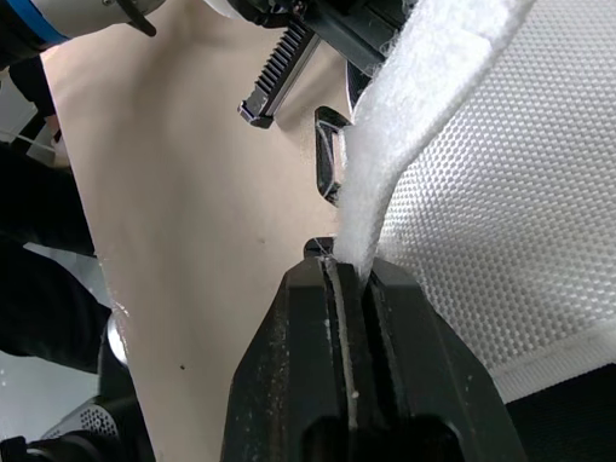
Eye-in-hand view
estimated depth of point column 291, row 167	0.189 m
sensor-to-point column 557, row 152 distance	0.101 m
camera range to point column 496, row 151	0.104 m
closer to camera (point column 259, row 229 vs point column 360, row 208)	point column 360, row 208
